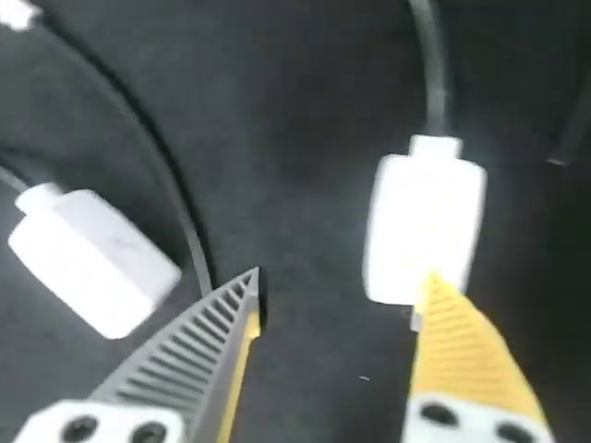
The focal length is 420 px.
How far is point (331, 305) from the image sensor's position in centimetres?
16.3

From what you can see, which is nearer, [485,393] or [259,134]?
[485,393]

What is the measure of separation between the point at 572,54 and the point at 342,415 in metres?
0.158

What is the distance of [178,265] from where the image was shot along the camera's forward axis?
0.159 m

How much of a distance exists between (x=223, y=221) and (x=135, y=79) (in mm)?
56

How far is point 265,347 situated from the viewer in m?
0.170

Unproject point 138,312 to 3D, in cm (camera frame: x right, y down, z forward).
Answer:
(-4.7, 3.0, 13.6)

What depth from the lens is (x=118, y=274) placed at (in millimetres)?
134

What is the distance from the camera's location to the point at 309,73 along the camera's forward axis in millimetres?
136

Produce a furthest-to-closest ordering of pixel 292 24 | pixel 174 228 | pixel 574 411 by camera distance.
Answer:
pixel 574 411, pixel 174 228, pixel 292 24

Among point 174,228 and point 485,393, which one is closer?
point 485,393

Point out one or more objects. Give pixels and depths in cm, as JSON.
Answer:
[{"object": "white socket block", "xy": [425, 226], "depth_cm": 12.6}]

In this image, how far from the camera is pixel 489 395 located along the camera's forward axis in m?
0.078

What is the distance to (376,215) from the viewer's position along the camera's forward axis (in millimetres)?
131

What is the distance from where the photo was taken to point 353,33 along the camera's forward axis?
0.433 feet

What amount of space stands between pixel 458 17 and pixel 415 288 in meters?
0.084

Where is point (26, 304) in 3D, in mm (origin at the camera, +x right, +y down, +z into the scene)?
(-103, 34, 166)

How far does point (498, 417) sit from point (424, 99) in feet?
0.325
